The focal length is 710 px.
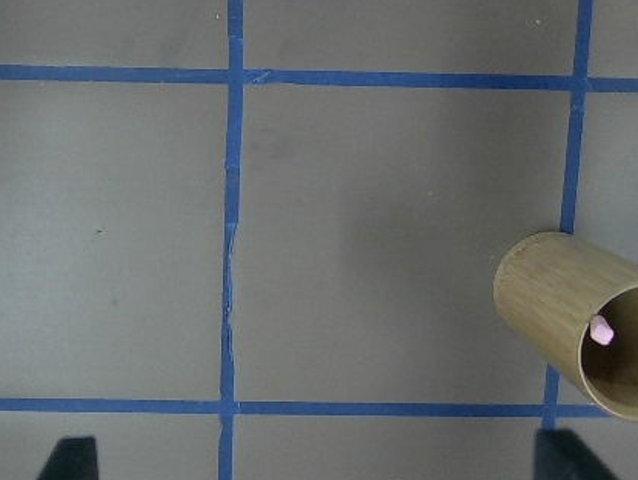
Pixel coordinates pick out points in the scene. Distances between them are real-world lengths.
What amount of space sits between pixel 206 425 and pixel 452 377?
184 mm

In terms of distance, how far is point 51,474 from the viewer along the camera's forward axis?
0.128m

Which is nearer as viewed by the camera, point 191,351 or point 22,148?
point 22,148

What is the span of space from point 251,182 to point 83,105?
0.414ft

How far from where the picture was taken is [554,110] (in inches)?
19.73

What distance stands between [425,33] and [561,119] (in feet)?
0.373

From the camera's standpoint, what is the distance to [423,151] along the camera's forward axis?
1.637ft

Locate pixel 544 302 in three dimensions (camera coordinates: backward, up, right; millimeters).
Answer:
(-445, -37, 136)

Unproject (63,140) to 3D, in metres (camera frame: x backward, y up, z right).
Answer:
(-0.473, 0.068, -0.175)

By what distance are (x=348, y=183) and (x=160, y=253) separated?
14.1 centimetres

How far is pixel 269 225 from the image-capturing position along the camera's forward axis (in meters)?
0.501

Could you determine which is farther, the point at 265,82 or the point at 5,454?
the point at 5,454

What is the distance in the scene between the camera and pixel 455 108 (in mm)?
494

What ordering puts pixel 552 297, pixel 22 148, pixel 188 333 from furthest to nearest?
pixel 188 333 > pixel 22 148 > pixel 552 297

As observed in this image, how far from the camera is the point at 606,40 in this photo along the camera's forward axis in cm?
49.4

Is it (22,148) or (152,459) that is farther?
(152,459)

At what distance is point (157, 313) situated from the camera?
0.507 metres

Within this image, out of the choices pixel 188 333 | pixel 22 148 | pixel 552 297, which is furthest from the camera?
pixel 188 333

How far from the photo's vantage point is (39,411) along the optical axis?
1.690ft

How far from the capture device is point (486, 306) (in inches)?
20.83

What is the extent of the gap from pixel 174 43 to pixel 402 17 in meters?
0.155

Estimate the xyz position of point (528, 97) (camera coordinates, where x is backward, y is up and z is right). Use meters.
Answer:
(-0.497, 0.099, 0.144)

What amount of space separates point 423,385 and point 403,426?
0.035 m
